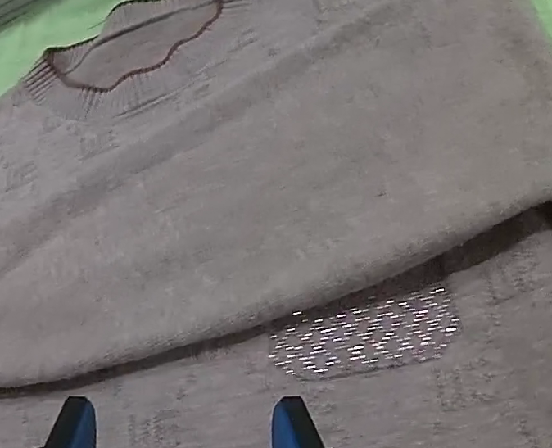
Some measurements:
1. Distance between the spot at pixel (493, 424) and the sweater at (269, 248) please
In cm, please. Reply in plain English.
About 11.4 centimeters, straight-line.
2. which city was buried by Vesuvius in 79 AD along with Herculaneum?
Pompeii
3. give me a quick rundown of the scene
A grey-brown knit garment fills most of the view, with a ribbed neckline at the upper left and a fold running across it. Below the fold there's a patch of shiny, light-colored dashes on the fabric. Two dark blue gripper tips show at the bottom edge, and a green surface is visible at the top.
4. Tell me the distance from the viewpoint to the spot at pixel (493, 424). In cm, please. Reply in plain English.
Approximately 15.4 centimeters.
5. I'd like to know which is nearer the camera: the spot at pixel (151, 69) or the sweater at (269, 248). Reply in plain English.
The sweater at (269, 248) is closer.
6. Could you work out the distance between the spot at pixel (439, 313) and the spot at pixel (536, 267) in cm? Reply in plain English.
It's about 4.3 centimeters.
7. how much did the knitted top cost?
Can't tell from the photo
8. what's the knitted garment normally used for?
Worn to keep warm
